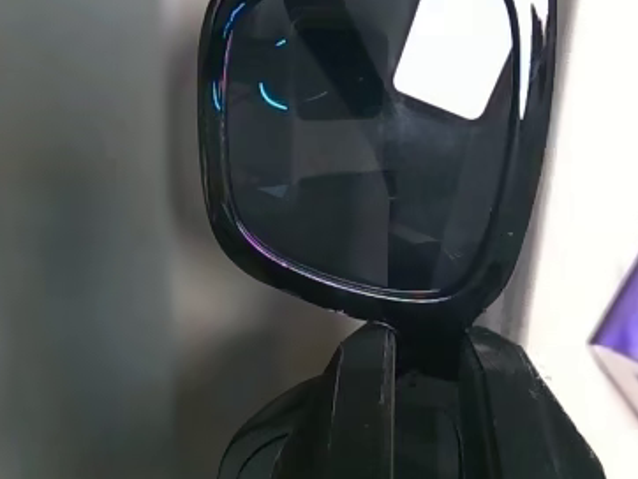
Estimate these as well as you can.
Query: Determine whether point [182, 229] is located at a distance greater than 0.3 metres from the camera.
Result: No
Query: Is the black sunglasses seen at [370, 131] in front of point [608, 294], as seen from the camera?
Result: Yes
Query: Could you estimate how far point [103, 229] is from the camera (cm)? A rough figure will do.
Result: About 13 centimetres
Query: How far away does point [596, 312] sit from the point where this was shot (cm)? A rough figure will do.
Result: About 26 centimetres
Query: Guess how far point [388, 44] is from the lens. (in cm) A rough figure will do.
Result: About 11 centimetres
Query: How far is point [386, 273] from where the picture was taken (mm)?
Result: About 118 millimetres
